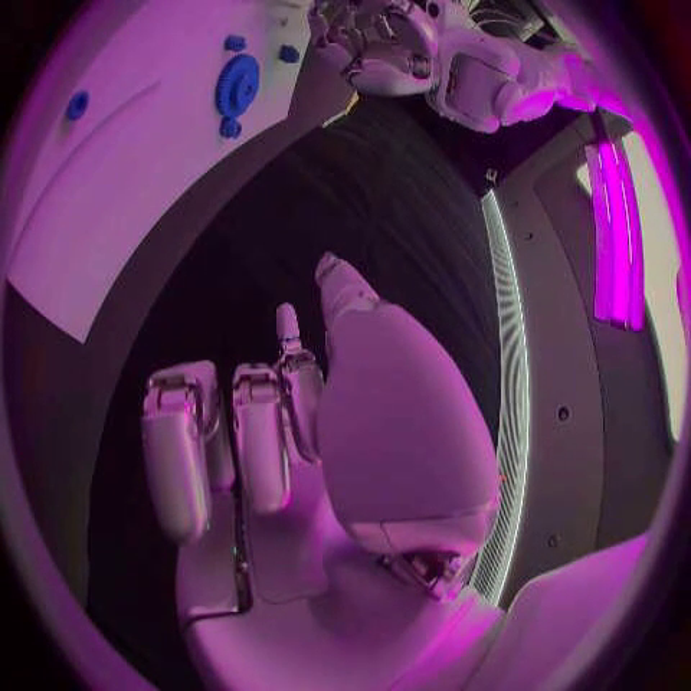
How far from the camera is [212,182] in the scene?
0.19 m

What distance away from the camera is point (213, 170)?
0.18 m
